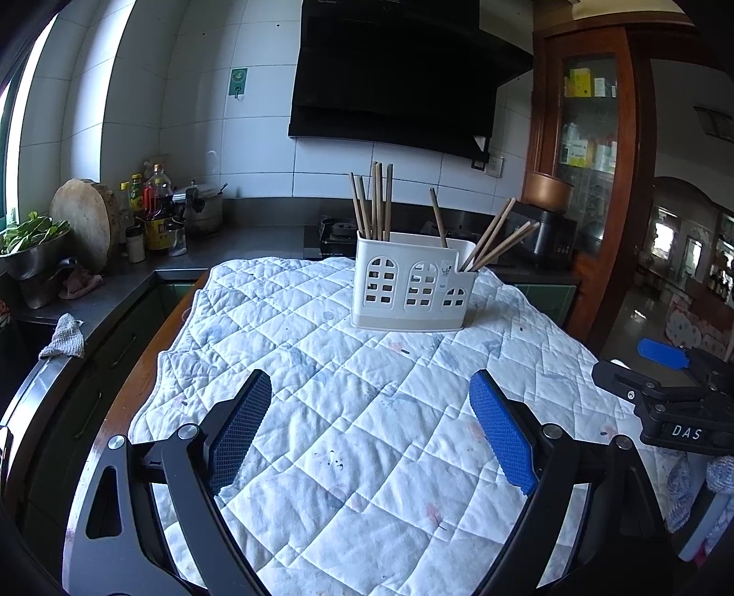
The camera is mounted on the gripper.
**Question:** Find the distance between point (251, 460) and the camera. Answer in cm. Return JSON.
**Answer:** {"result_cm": 21.2}

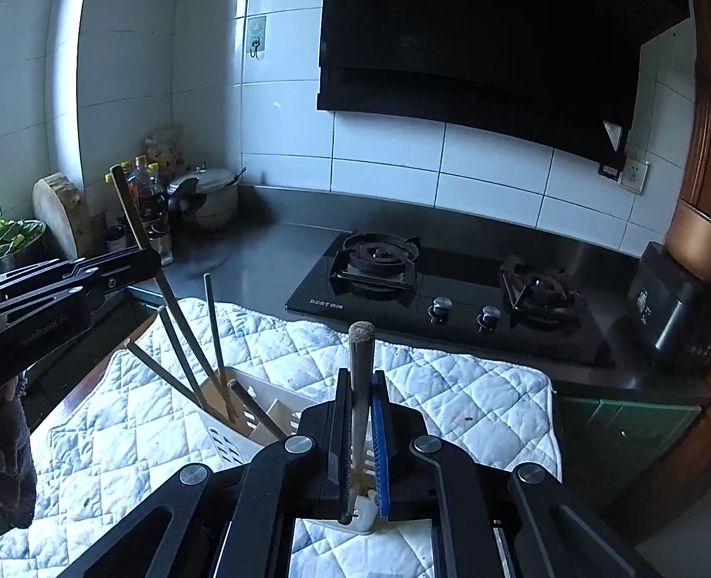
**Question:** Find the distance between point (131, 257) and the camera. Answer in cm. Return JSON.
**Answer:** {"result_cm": 16.0}

